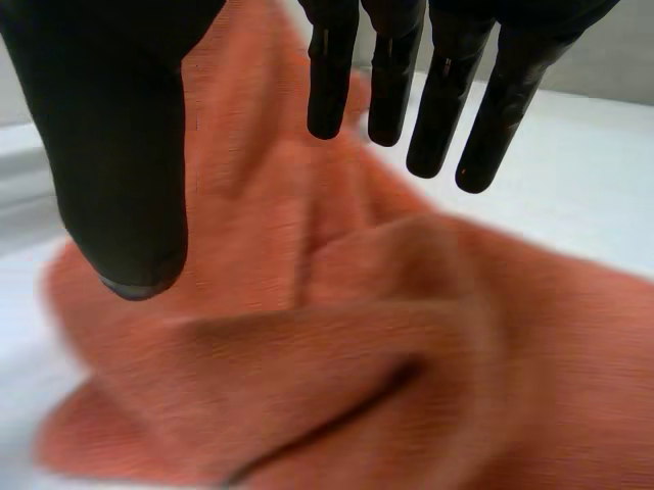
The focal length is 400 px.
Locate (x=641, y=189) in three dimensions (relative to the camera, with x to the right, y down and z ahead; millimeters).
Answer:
(274, -45, 344)

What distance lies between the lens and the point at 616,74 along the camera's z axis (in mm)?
611

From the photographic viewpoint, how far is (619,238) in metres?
0.281

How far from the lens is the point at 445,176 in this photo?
378 mm

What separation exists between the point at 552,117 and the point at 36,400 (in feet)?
2.004

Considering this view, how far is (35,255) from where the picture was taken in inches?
12.19

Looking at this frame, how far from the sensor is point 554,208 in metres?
0.319

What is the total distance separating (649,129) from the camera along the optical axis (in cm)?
48.9

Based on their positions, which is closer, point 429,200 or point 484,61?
point 429,200

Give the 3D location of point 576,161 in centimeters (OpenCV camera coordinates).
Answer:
(25.3, -8.0, 39.8)

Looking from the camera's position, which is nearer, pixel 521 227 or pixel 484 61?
pixel 521 227

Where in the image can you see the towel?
(337, 358)

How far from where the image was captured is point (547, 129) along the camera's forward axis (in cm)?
49.1

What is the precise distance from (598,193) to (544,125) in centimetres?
20.2

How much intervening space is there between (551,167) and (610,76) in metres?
0.371

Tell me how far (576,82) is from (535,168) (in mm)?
391

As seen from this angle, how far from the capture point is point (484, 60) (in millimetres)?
742
